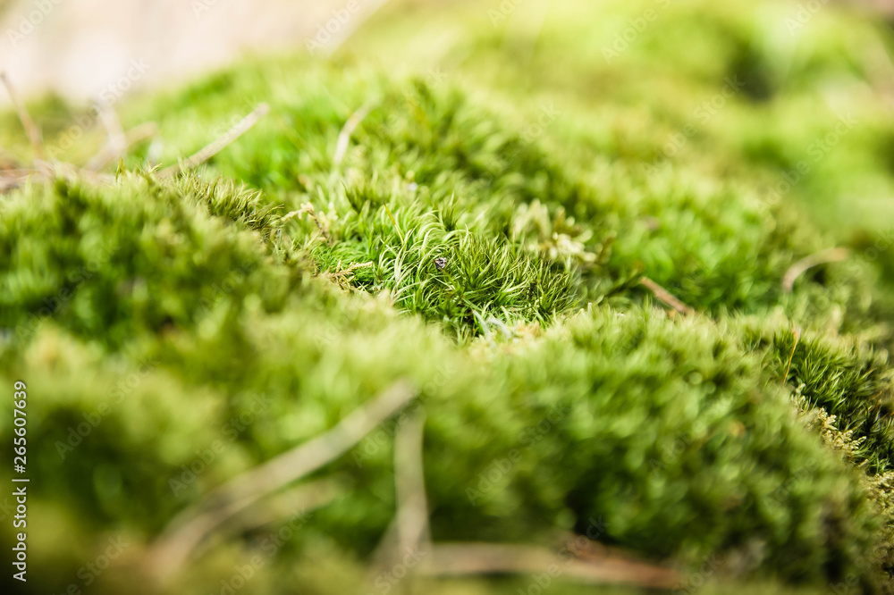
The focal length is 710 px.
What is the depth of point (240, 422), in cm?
13.0
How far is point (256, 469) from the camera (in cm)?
12.7
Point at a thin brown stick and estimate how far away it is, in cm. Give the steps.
Position in the image: (269, 479)
Edge pixels: (149, 559), (410, 388)
Size in the image = √((410 − 149)² + (559 − 388)²) = 312 px
Physical size ≈ 5.5 cm
Distance = focal length × physical size ÷ size in the image = 710 × 5.5 ÷ 312 = 12.5 cm
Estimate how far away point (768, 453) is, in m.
0.147
